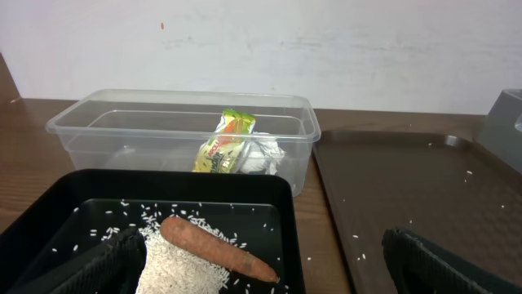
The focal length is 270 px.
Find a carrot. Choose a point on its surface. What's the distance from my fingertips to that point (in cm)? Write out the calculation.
Where the fingertips would meet: pixel (260, 241), depth ≈ 9.5 cm
Carrot: pixel (189, 237), depth ≈ 26.0 cm
Forward = object depth - fingertip depth = 26.0 - 9.5 = 16.5 cm
Right of the fingertips ≈ -7.1 cm
Down from the fingertips ≈ 5.5 cm
Total distance = √(forward² + right² + down²) = √(16.5² + (-7.1)² + 5.5²) = 18.8 cm
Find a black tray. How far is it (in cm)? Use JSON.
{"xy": [50, 228], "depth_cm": 28.1}
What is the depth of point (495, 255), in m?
0.286
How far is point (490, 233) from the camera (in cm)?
31.1
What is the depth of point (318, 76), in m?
0.579
